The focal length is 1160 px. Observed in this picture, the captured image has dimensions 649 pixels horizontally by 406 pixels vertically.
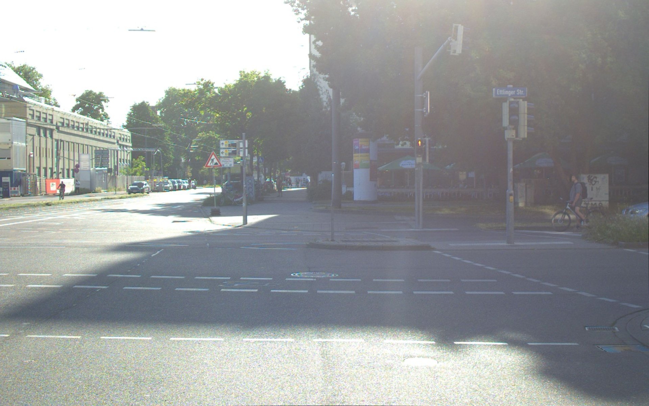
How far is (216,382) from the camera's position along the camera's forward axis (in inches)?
358

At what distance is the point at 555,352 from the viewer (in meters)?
11.1

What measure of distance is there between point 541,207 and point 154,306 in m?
36.3

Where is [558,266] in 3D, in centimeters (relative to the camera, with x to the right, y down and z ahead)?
(418, 118, 2052)

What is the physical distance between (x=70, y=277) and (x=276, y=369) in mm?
8923

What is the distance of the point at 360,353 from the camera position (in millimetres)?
10666

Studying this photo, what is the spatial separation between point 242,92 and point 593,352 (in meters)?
67.1

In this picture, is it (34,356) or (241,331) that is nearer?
(34,356)

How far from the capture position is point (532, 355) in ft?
35.6

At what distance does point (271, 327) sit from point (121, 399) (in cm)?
421

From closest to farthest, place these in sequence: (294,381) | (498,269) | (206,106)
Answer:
1. (294,381)
2. (498,269)
3. (206,106)

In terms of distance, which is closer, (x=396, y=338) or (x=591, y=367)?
(x=591, y=367)

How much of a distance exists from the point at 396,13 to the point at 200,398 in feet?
136

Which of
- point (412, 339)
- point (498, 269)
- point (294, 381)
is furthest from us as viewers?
point (498, 269)

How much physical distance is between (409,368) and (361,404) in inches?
66.5

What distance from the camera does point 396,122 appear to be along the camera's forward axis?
4555cm

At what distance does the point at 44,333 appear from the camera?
1176cm

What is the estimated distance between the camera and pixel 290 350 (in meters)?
10.8

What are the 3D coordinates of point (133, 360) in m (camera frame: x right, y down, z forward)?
(-1.65, 1.40, 10.07)

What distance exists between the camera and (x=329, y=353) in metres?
10.7

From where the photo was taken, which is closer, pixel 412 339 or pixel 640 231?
pixel 412 339

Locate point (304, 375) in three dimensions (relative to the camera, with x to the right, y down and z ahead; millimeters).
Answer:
(-143, 1435, 9469)

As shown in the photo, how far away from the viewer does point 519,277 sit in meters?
18.7
